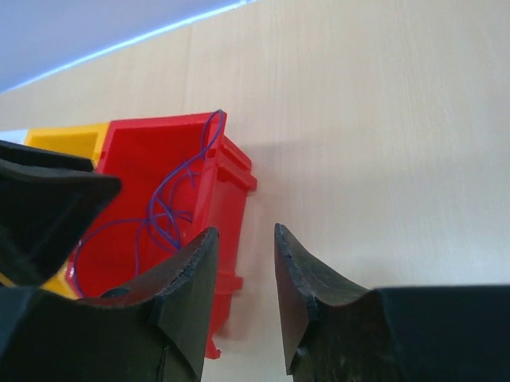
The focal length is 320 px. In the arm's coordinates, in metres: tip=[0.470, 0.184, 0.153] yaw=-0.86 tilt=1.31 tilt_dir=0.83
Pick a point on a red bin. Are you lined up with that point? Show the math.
Red bin: pixel (142, 149)
Where the gripper would land, going straight down: (312, 272)
Offset right in the image ≈ -0.142 m
Offset up in the image ≈ 0.119 m
Image right, in the arm's axes = (cos(yaw), sin(yaw)) = (cos(-0.86), sin(-0.86)) = (0.652, -0.758)
Image up, in the arm's axes = (-sin(yaw), cos(yaw)) = (0.758, 0.652)
Move = offset right * image right + offset up * image up = -0.142 * (0.652, -0.758) + 0.119 * (0.758, 0.652) = (-0.002, 0.185) m
New position = tip + move = (0.470, 0.184) + (-0.002, 0.185) = (0.468, 0.369) m
Length of the move = sqrt((-0.002)^2 + 0.185^2) = 0.185 m
Lined up (within 0.02 m)? 0.185 >= 0.02, so no
